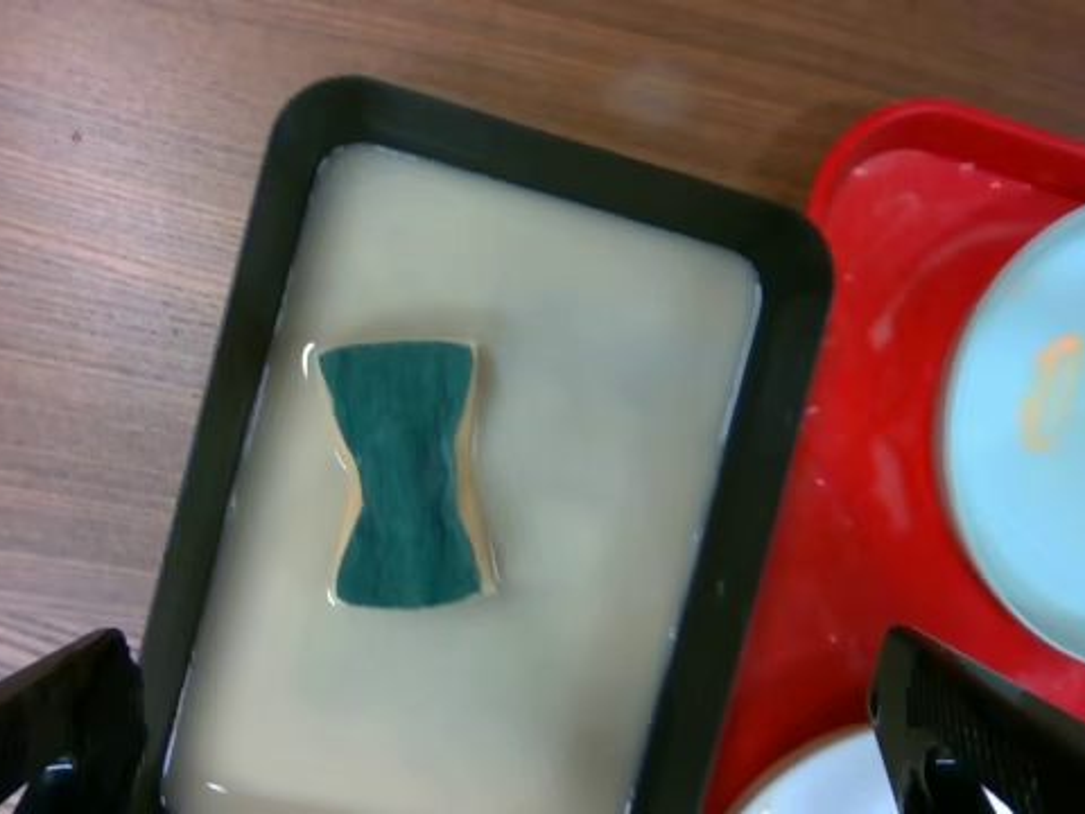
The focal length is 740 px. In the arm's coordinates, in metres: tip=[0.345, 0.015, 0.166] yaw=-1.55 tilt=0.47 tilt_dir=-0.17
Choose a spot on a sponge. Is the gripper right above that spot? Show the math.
Sponge: at (412, 564)
Where the gripper would land: (461, 509)
Gap right in the picture: about -0.015 m
Gap up in the picture: about -0.017 m
Picture right, in the arm's axes = (cos(yaw), sin(yaw)) = (cos(-1.55), sin(-1.55)) = (0.021, -1.000)
Picture up, in the arm's axes = (-sin(yaw), cos(yaw)) = (1.000, 0.021)
Move = gap right * picture right + gap up * picture up = -0.015 * (0.021, -1.000) + (-0.017) * (1.000, 0.021) = (-0.017, 0.015) m
New position = tip + move = (0.345, 0.015) + (-0.017, 0.015) = (0.328, 0.030) m
Distance to move = sqrt((-0.017)^2 + 0.015^2) = 0.023 m
Lined up (within 0.02 m)? 0.023 >= 0.02, so no
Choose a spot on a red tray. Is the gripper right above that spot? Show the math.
Red tray: at (945, 182)
Where the gripper would land: (461, 509)
Gap right in the picture: about 0.190 m
Gap up in the picture: about 0.125 m
Picture right, in the arm's axes = (cos(yaw), sin(yaw)) = (cos(-1.55), sin(-1.55)) = (0.021, -1.000)
Picture up, in the arm's axes = (-sin(yaw), cos(yaw)) = (1.000, 0.021)
Move = gap right * picture right + gap up * picture up = 0.190 * (0.021, -1.000) + 0.125 * (1.000, 0.021) = (0.129, -0.187) m
New position = tip + move = (0.345, 0.015) + (0.129, -0.187) = (0.474, -0.172) m
Distance to move = sqrt(0.129^2 + (-0.187)^2) = 0.227 m
Lined up (within 0.02 m)? 0.227 >= 0.02, so no
